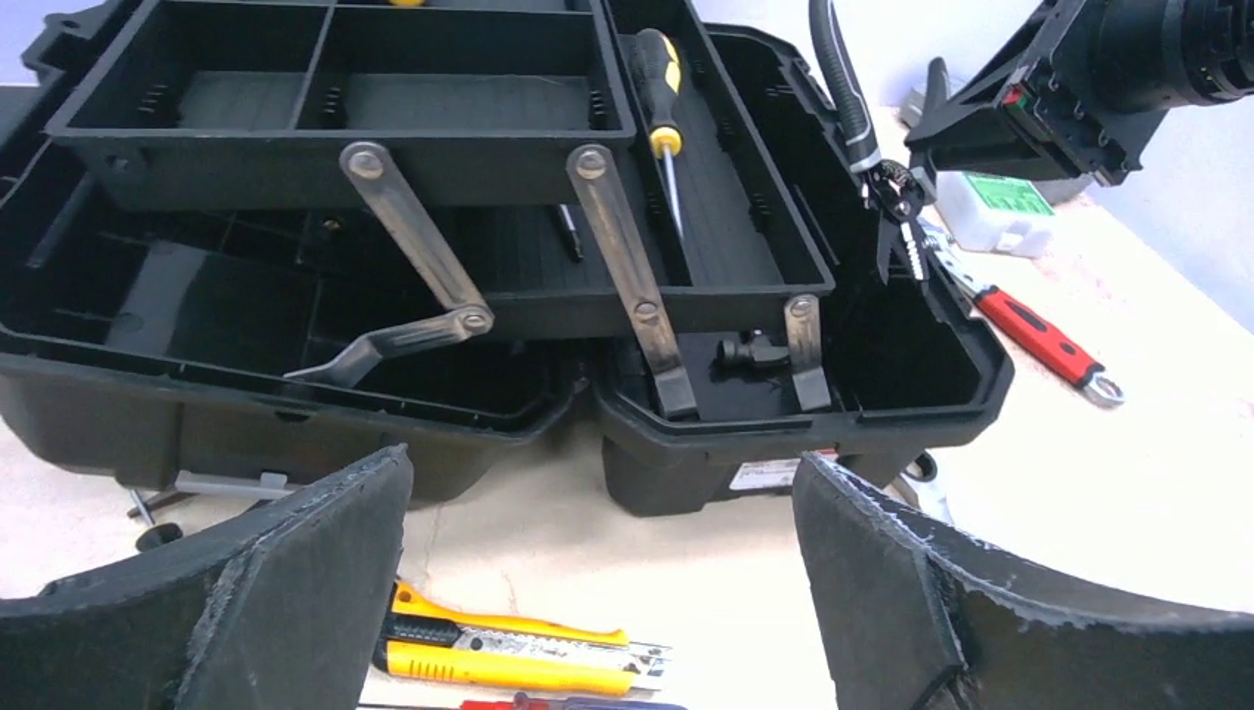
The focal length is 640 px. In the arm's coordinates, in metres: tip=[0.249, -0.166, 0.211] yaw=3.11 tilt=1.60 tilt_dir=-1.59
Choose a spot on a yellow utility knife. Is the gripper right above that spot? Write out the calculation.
Yellow utility knife: pixel (441, 644)
Going straight down, the gripper lands at: (546, 706)
Error right in the picture ~ -0.050 m
Error up in the picture ~ 0.017 m
Picture right, in the arm's axes = (cos(yaw), sin(yaw)) = (cos(3.11), sin(3.11)) = (-1.000, 0.032)
Picture up, in the arm's axes = (-sin(yaw), cos(yaw)) = (-0.032, -1.000)
Move = error right * picture right + error up * picture up = -0.050 * (-1.000, 0.032) + 0.017 * (-0.032, -1.000) = (0.049, -0.019) m
Goal = tip + move = (0.249, -0.166) + (0.049, -0.019) = (0.298, -0.185) m
Length of the move = sqrt(0.049**2 + (-0.019)**2) = 0.053 m
Lined up (within 0.02 m)? 0.053 >= 0.02, so no
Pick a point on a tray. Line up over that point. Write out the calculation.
Tray: pixel (232, 89)
Going straight down, the gripper lands at: (546, 706)
Error right in the picture ~ -0.137 m
Error up in the picture ~ 0.138 m
Picture right, in the arm's axes = (cos(yaw), sin(yaw)) = (cos(3.11), sin(3.11)) = (-1.000, 0.032)
Picture up, in the arm's axes = (-sin(yaw), cos(yaw)) = (-0.032, -1.000)
Move = error right * picture right + error up * picture up = -0.137 * (-1.000, 0.032) + 0.138 * (-0.032, -1.000) = (0.133, -0.142) m
Goal = tip + move = (0.249, -0.166) + (0.133, -0.142) = (0.382, -0.308) m
Length of the move = sqrt(0.133**2 + (-0.142)**2) = 0.195 m
Lined up to begin with (within 0.02 m)? 0.195 >= 0.02, so no
